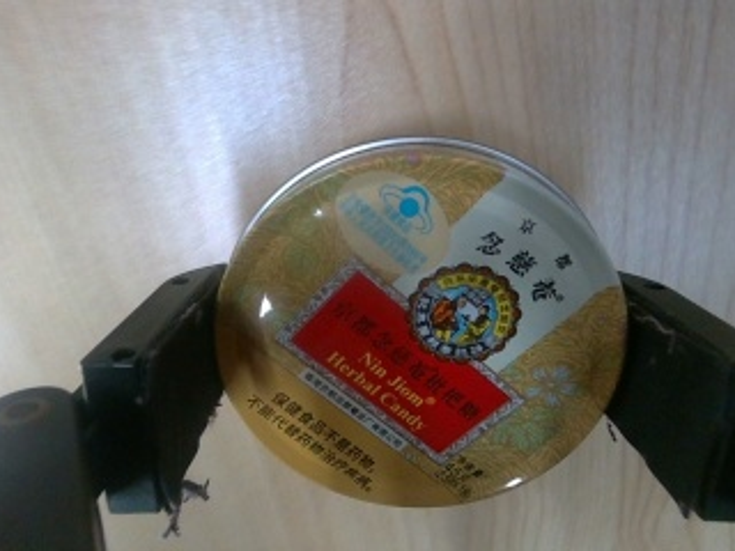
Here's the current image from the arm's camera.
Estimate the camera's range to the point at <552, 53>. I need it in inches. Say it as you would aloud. four inches
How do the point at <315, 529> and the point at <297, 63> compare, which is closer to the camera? the point at <297, 63>
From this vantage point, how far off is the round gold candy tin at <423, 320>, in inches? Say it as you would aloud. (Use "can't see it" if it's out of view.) three inches
